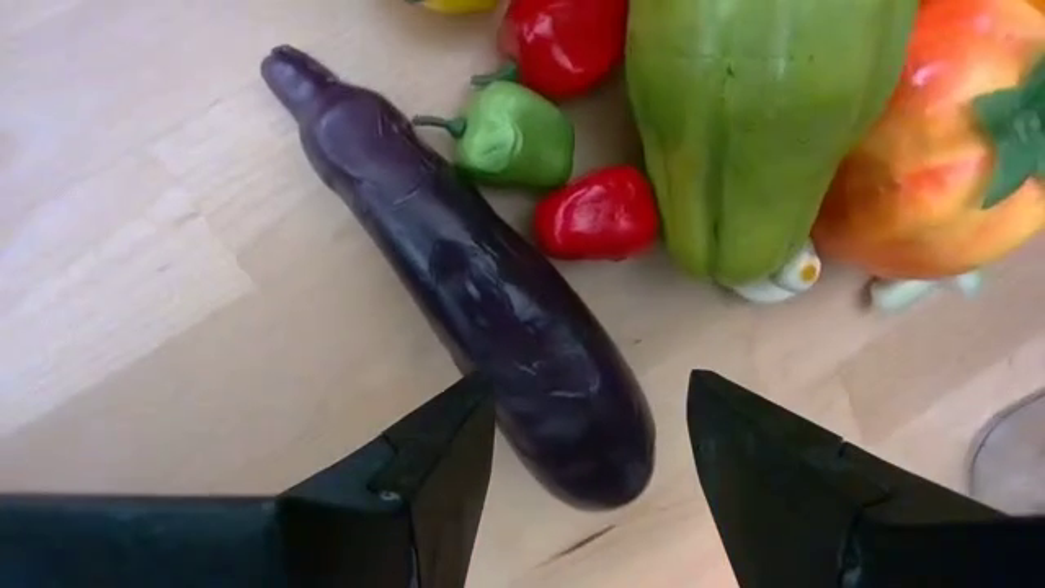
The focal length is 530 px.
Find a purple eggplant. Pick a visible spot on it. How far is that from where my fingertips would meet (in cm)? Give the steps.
Where the fingertips would meet: at (576, 391), depth ≈ 11.0 cm
Purple eggplant: at (474, 280), depth ≈ 12.5 cm
Forward = object depth - fingertip depth = 12.5 - 11.0 = 1.5 cm
Right of the fingertips ≈ -2.3 cm
Down from the fingertips ≈ -2.4 cm
Distance = sqrt(forward^2 + right^2 + down^2) = sqrt(1.5^2 + (-2.3)^2 + (-2.4)^2) = 3.6 cm
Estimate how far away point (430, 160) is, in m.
0.128
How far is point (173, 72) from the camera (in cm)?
13.8
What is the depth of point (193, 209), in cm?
14.8
